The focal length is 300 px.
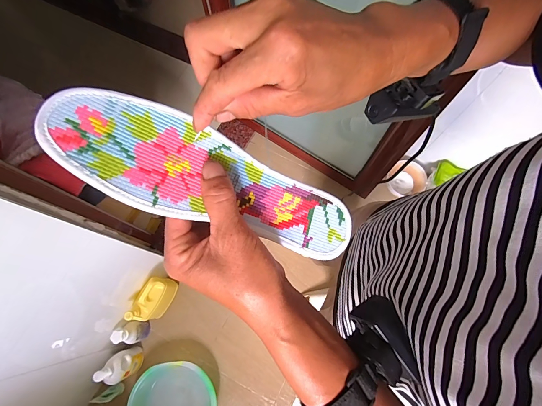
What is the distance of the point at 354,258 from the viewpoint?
42.6 centimetres

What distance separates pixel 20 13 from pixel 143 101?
2467mm

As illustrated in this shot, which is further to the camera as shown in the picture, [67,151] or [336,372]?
[336,372]

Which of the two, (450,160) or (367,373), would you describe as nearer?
(367,373)

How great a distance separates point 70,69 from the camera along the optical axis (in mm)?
1843

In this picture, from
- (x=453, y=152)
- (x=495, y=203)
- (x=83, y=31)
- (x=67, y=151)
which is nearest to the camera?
(x=67, y=151)

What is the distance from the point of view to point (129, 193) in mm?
186

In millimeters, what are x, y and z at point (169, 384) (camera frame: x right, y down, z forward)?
(-377, 669, 1094)

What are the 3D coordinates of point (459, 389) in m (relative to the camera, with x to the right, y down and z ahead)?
(0.109, 0.108, 0.171)

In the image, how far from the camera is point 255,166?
22.8 centimetres

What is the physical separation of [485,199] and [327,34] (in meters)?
0.154

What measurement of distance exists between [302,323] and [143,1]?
1947mm

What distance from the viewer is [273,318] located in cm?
19.8

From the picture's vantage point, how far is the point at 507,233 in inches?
7.33

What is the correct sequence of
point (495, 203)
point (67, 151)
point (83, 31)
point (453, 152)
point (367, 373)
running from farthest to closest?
1. point (83, 31)
2. point (453, 152)
3. point (367, 373)
4. point (495, 203)
5. point (67, 151)

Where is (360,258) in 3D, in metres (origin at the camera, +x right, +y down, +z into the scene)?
(0.124, 0.076, 0.410)

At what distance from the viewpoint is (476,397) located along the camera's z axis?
0.160 metres

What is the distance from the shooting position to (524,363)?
14.7 centimetres

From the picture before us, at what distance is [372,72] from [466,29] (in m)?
0.090

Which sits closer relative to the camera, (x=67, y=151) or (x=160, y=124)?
(x=67, y=151)

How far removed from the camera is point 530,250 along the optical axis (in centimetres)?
17.2

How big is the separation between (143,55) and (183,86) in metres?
0.255

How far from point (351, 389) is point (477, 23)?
0.273 m
